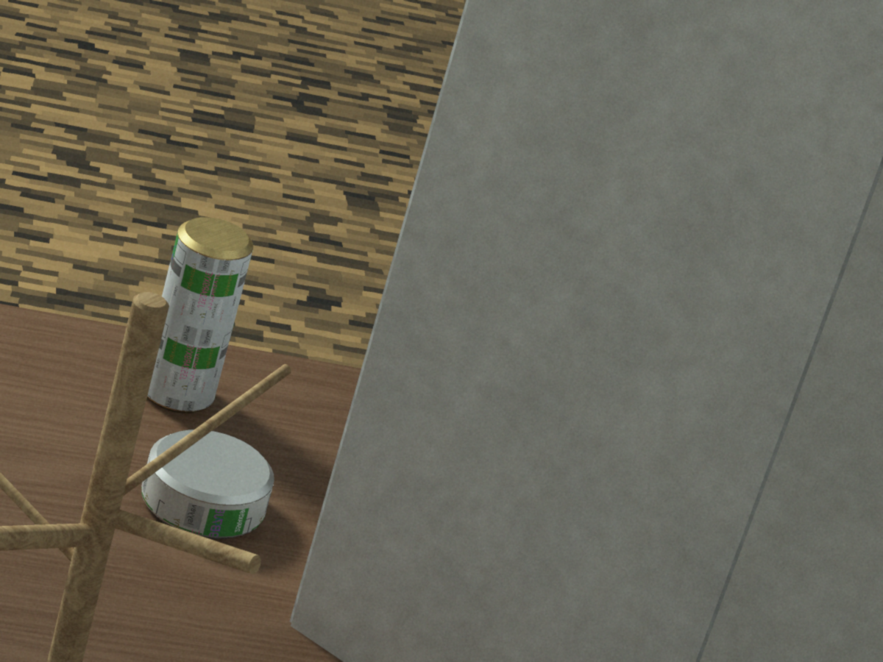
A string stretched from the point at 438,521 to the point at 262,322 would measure 2.13 m.
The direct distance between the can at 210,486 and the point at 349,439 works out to 0.16 m.
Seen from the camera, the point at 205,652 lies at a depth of 1.86 m.
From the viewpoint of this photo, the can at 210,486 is 1.96 m away.
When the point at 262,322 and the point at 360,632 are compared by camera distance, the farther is the point at 262,322.
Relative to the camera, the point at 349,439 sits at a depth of 1.83 m.
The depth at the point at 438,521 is 1.81 m.
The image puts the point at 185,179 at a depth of 4.22 m.
